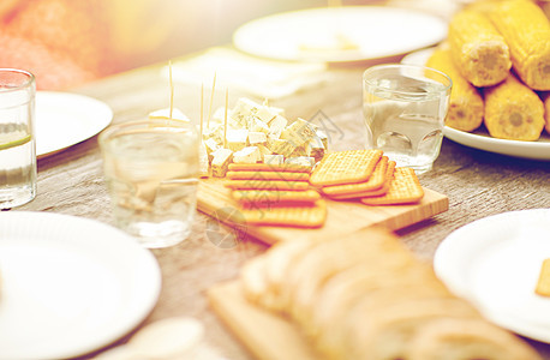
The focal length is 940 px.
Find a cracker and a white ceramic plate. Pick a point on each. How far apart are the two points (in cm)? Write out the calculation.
Cracker: pixel (267, 185), depth ≈ 67.7 cm
White ceramic plate: pixel (336, 33), depth ≈ 116.5 cm
Offset in the image plane ≈ 20.4 cm
Depth offset = 116.5 − 67.7 = 48.8 cm
Distance = √(offset in the image plane² + depth offset²) = √(20.4² + 48.8²) = 52.9 cm
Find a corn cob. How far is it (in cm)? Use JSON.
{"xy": [459, 94], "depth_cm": 79.6}
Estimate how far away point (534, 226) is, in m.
0.676
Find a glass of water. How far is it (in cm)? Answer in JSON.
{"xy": [153, 179], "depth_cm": 63.1}
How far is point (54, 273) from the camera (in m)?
0.618
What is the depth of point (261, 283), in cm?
56.4
